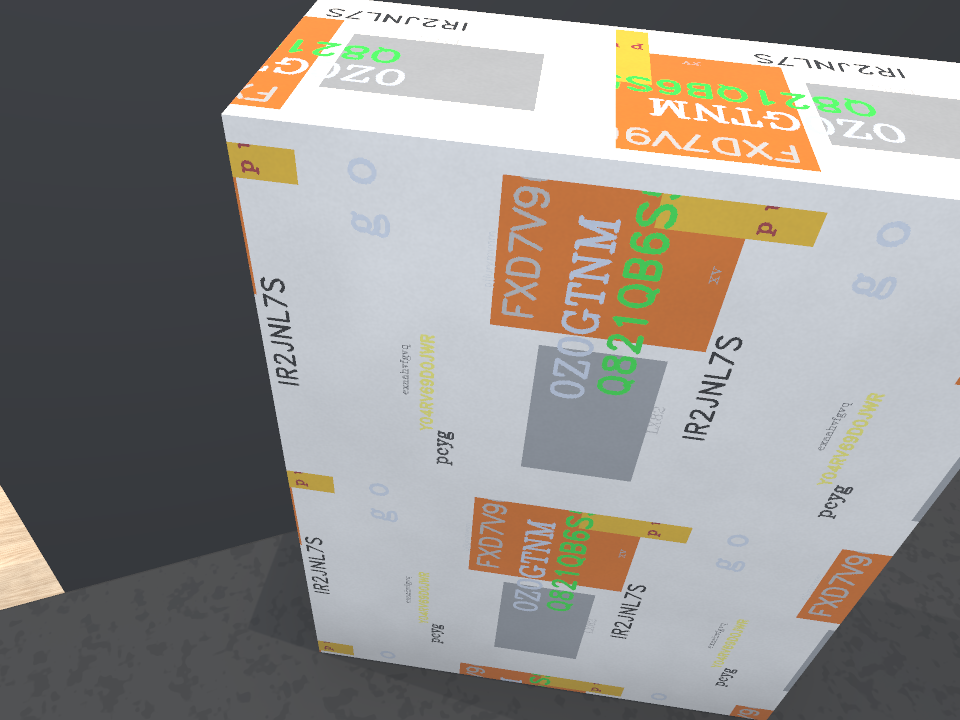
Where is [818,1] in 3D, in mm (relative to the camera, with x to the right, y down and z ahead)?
(281, -298, 639)

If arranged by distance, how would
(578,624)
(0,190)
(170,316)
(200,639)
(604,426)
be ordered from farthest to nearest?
(170,316)
(0,190)
(200,639)
(578,624)
(604,426)

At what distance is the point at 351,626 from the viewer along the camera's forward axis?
25.0 cm

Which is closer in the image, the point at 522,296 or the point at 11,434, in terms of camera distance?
the point at 522,296

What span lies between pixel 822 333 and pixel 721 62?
59 mm

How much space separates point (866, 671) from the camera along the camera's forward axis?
10.72 inches

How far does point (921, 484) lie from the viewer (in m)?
0.17

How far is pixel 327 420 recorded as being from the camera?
18.2 centimetres

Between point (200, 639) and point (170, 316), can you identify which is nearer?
point (200, 639)

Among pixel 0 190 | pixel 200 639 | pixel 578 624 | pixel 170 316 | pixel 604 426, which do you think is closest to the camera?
pixel 604 426

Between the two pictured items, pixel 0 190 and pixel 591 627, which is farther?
pixel 0 190

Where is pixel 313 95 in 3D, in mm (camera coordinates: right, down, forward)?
(-29, -47, 136)

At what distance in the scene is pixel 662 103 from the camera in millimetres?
142

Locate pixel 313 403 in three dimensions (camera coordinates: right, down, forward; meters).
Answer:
(-0.039, 0.010, 0.178)

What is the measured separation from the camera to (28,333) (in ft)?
1.91

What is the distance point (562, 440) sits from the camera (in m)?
0.18

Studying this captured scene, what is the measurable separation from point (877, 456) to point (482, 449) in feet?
0.28

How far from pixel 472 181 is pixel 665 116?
0.122 ft

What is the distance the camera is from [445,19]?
167 millimetres

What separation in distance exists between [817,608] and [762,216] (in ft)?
0.42

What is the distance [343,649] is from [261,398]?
47.8cm

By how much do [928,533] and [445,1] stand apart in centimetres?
43.4

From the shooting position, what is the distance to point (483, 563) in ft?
0.70
